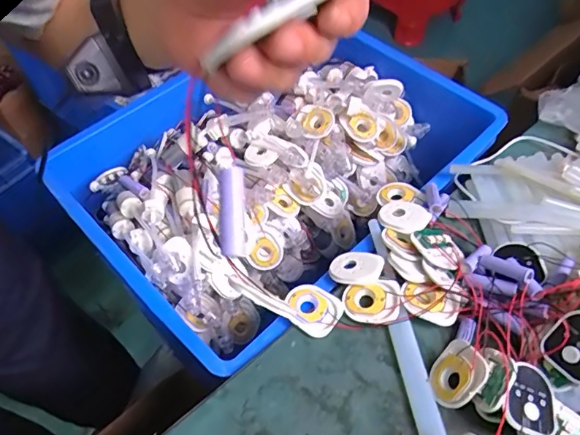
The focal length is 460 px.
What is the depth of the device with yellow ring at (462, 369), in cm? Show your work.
Edge pixels: (478, 351), (437, 403)
Actual size ≈ 5.9 cm
Apparent size = √((478 − 437)² + (403 − 351)²) = 66 px
Depth = focal length × actual size / apparent size = 460 × 5.9 / 66 = 41.1 cm
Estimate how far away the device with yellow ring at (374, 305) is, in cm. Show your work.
Edge pixels: (342, 301), (400, 301)
Actual size ≈ 6.0 cm
Apparent size = 400 − 342 = 58 px
Depth = focal length × actual size / apparent size = 460 × 6.0 / 58 = 47.6 cm
